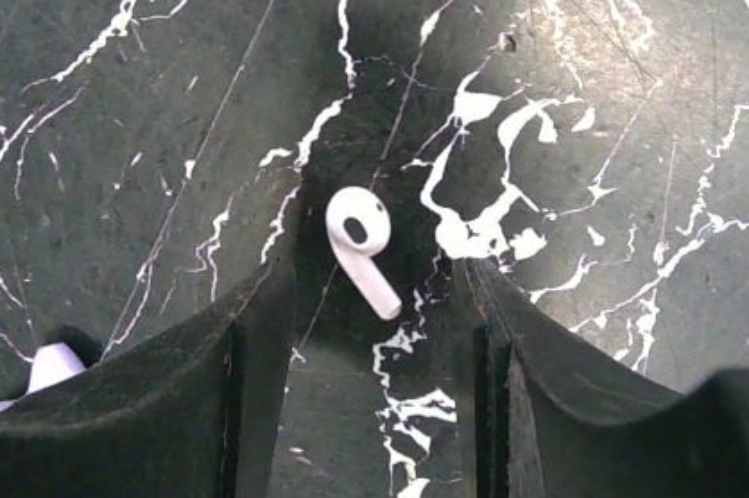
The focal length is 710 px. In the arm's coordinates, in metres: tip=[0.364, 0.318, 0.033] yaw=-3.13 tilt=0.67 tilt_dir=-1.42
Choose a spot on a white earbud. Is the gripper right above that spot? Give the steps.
White earbud: at (361, 242)
Spot straight below the gripper: (376, 258)
Offset right in the image ~ -0.004 m
Offset up in the image ~ 0.002 m
Image right, in the arm's axes = (cos(yaw), sin(yaw)) = (cos(-3.13), sin(-3.13)) = (-1.000, -0.012)
Image up, in the arm's axes = (-sin(yaw), cos(yaw)) = (0.012, -1.000)
Move = offset right * image right + offset up * image up = -0.004 * (-1.000, -0.012) + 0.002 * (0.012, -1.000) = (0.004, -0.002) m
Target = tip + move = (0.364, 0.318) + (0.004, -0.002) = (0.368, 0.316) m
Length of the move = sqrt(0.004**2 + (-0.002)**2) = 0.004 m
Lined up (within 0.02 m)? 0.004 < 0.02, so yes
